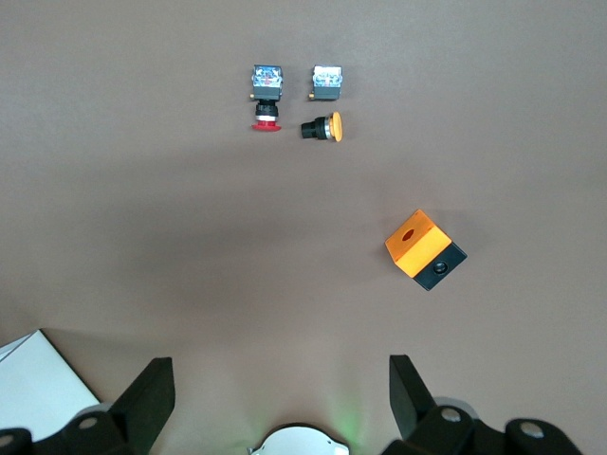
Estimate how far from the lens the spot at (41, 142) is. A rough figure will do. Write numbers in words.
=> fifty centimetres
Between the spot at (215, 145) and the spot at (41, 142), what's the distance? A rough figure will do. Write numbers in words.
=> twenty-four centimetres
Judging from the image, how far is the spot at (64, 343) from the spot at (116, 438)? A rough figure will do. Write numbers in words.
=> sixty-five centimetres
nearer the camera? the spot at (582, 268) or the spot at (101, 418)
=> the spot at (101, 418)
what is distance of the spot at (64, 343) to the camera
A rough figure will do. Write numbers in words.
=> sixty-two centimetres
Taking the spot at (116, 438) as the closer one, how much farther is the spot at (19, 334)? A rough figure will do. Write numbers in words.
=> fifty-two centimetres
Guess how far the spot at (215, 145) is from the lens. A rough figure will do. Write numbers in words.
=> fifty centimetres
